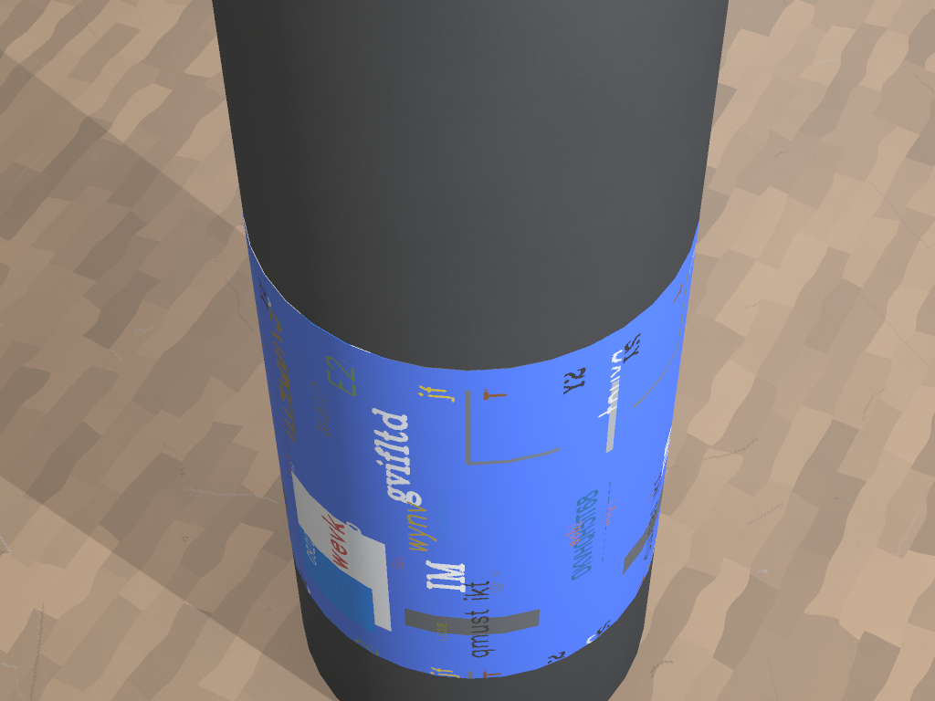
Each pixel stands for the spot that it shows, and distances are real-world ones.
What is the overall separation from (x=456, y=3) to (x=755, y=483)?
0.26 meters

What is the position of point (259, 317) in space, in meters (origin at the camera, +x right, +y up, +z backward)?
(-0.041, 0.007, -0.379)

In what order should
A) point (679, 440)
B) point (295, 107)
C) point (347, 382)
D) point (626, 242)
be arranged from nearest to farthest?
point (295, 107)
point (626, 242)
point (347, 382)
point (679, 440)

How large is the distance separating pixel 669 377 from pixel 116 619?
0.18m

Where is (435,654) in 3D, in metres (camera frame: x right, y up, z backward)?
(-0.007, -0.068, -0.425)

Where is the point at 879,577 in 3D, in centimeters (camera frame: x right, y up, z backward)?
(10.7, -5.9, -49.4)

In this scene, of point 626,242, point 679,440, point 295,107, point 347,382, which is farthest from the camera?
point 679,440

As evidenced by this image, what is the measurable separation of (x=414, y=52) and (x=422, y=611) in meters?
0.16

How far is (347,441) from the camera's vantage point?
37.2cm

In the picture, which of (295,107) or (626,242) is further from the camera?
(626,242)

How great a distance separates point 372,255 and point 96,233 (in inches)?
10.43

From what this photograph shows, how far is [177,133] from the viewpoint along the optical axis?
59.3 cm

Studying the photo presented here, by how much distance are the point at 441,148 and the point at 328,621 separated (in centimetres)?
17.6

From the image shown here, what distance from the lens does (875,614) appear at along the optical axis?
0.49 metres

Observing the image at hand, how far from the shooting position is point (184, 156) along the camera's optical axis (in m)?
0.59

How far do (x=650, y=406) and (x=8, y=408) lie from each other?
0.22 metres

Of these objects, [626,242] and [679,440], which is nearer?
[626,242]

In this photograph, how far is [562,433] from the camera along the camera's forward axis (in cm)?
36.3

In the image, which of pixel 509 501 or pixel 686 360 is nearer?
pixel 509 501

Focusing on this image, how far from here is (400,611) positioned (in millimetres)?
414

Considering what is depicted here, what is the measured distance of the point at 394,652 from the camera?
0.43m

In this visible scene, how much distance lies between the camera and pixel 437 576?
1.307 feet

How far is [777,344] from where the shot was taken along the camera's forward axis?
54.1 cm
